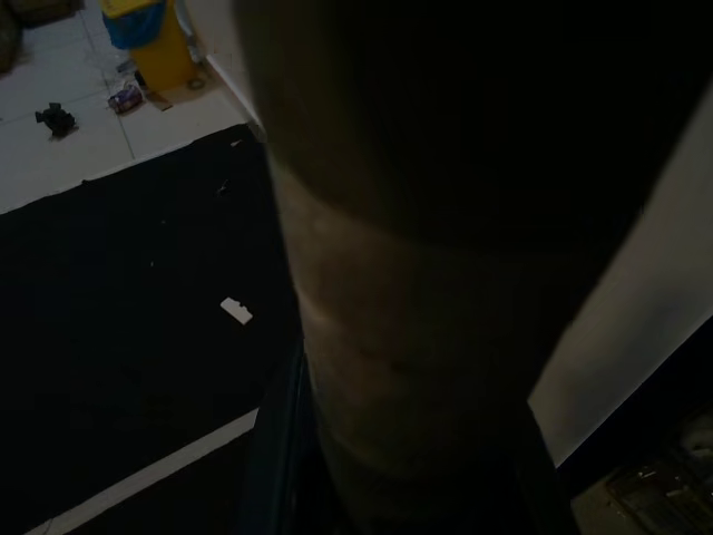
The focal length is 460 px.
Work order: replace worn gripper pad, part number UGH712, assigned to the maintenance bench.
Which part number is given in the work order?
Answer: The part number is UGH712.
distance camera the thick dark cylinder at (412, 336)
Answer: 5.2 cm
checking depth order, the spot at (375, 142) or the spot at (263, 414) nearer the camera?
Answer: The spot at (375, 142)
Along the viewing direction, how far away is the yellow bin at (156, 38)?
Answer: 88.0 cm
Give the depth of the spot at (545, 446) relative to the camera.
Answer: 6.7 cm
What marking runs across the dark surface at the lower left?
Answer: A pale, straight stripe runs diagonally across it.
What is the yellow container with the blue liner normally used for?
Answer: It is normally used for holding rubbish.
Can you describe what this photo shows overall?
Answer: This is a dim view dominated by a thick, dark, blurry shape running down the middle. To its left is a dark surface with a small white piece on it, and beyond that a pale tiled floor with a few scattered items and a yellow container in the top corner.
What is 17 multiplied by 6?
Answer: 17 multiplied by 6 is 102.
